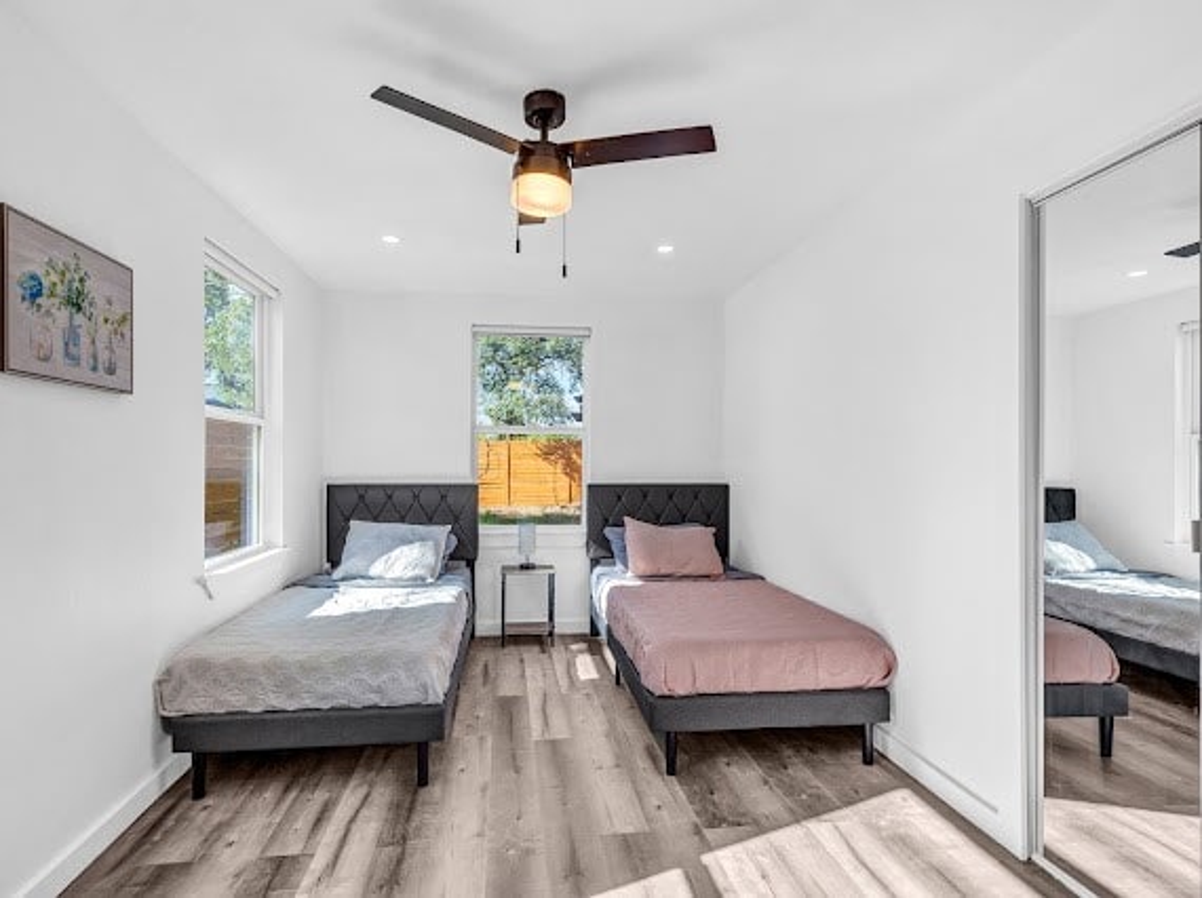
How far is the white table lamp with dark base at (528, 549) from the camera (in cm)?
537.1
